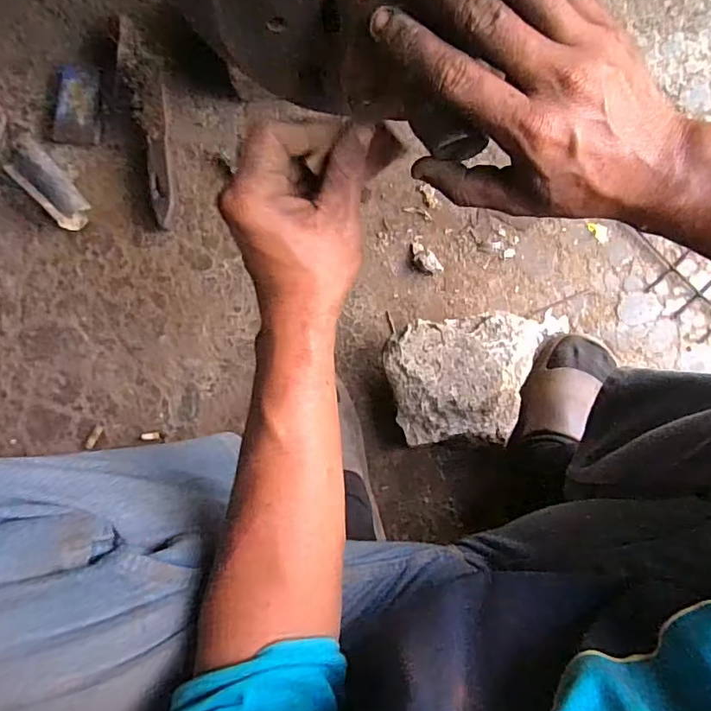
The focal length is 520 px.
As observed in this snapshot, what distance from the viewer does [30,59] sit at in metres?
0.74

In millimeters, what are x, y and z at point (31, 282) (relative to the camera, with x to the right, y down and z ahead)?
(-408, -97, 751)

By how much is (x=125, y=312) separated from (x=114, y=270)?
57 millimetres

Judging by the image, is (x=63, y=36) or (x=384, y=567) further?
(x=63, y=36)

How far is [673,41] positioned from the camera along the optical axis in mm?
648

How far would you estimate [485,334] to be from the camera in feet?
1.95

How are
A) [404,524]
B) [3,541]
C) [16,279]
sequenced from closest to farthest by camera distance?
[3,541] < [404,524] < [16,279]

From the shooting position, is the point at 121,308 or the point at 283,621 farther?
the point at 121,308

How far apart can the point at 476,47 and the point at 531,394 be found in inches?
19.06

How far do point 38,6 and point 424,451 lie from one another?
0.77 meters

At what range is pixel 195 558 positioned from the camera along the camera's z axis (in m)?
0.37

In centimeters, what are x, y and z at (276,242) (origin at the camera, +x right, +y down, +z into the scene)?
(-4.1, -6.4, 30.0)

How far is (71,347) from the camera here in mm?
745

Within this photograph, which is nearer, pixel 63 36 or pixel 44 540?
pixel 44 540

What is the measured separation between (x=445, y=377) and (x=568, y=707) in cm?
37.1

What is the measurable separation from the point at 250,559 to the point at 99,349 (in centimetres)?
51.1

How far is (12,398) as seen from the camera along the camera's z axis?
2.481 ft

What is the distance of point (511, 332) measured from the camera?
596 mm

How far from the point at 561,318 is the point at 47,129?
0.72m

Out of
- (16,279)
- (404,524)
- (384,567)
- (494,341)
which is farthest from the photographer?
(16,279)

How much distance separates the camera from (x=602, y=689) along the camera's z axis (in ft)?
0.82

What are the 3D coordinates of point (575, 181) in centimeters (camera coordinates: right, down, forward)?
(11.4, -8.9, 24.9)

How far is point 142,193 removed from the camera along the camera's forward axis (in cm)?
73.5
